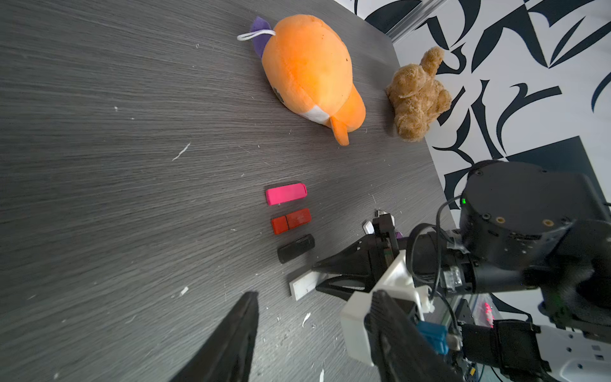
1. Looking at this frame, how far are the fingertips from the pink drive located at (289, 193)?
[A] 17.7 cm [B] 25.6 cm
[A]
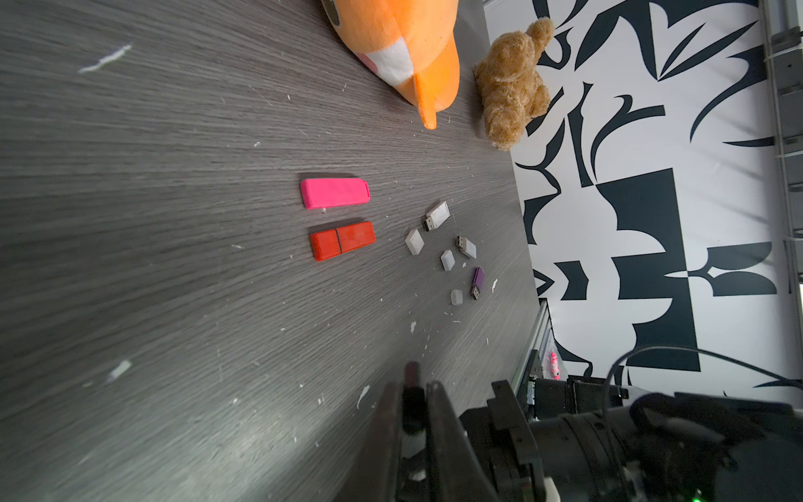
2. Looking at this frame, how far are the fingertips from the purple drive located at (478, 270)?
[A] 31.8 cm [B] 3.5 cm [C] 15.2 cm [D] 7.3 cm
[A]
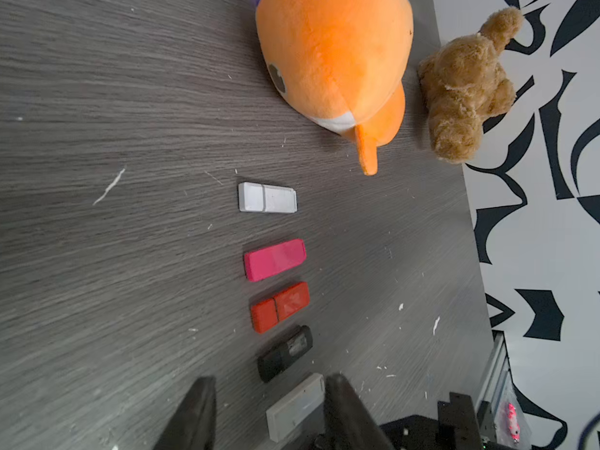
3. Looking at this frame, how far are the fingertips from the pink drive located at (273, 259)?
[A] 13.4 cm [B] 25.7 cm [C] 7.0 cm
[A]
